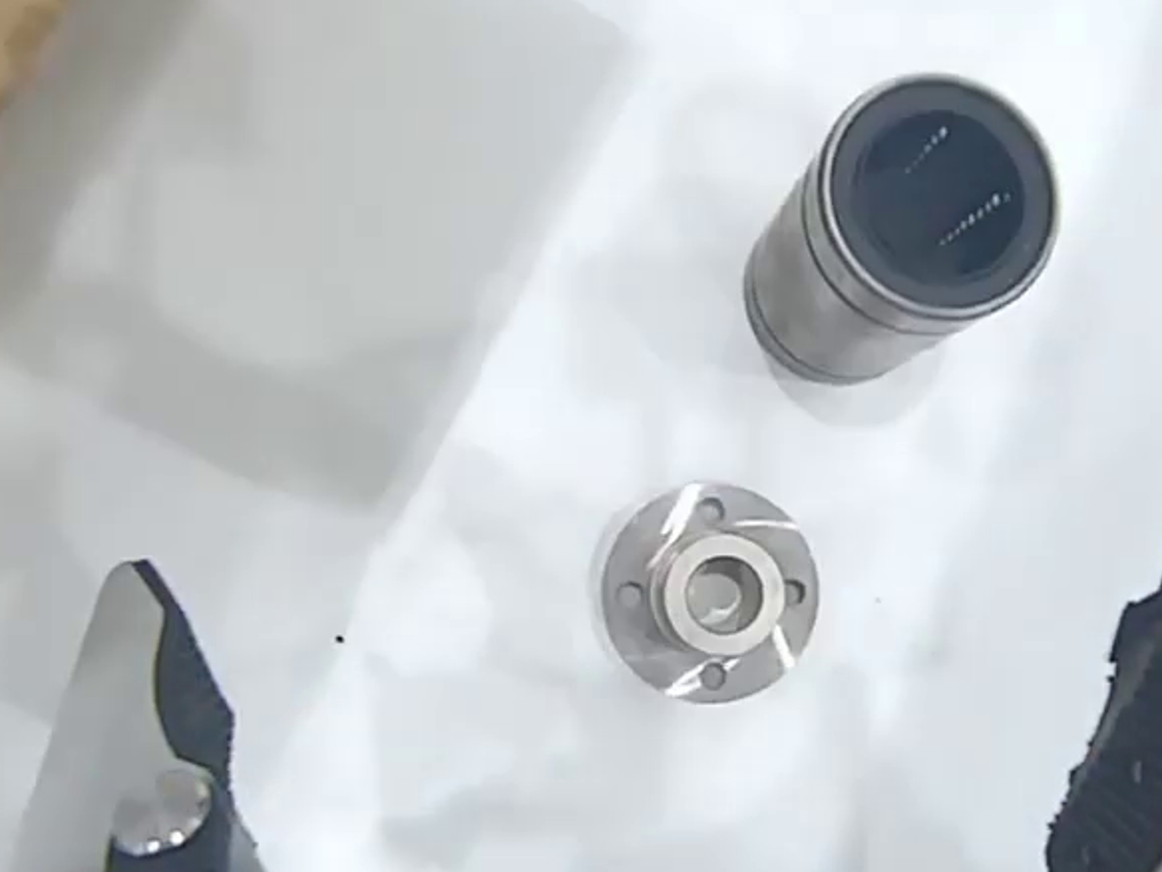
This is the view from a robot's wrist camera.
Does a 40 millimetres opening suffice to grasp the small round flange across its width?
No
